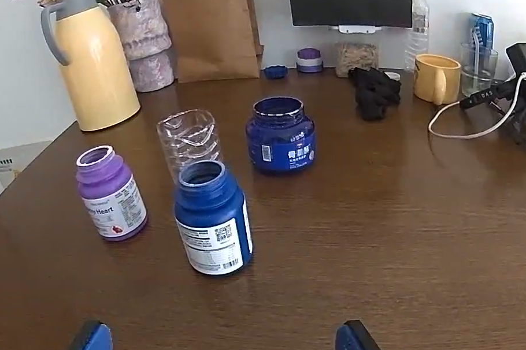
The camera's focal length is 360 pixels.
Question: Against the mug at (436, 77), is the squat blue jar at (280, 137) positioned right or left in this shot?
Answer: left

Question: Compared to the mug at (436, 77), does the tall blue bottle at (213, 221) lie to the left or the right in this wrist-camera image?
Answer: left

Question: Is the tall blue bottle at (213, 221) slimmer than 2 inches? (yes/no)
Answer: No.

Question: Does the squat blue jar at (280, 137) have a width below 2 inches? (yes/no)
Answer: No.

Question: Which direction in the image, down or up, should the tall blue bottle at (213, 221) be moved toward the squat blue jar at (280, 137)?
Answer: up

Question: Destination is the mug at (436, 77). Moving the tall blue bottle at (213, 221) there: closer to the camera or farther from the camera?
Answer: farther

